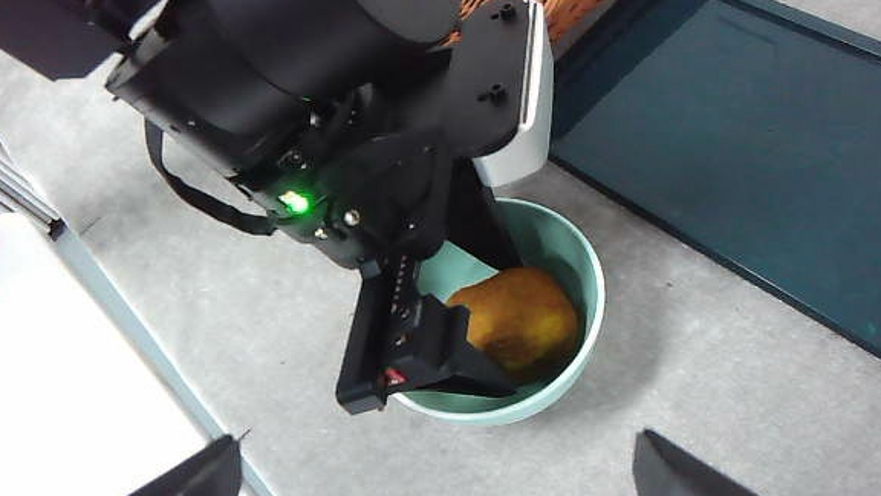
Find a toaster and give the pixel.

no toaster in this image

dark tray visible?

yep

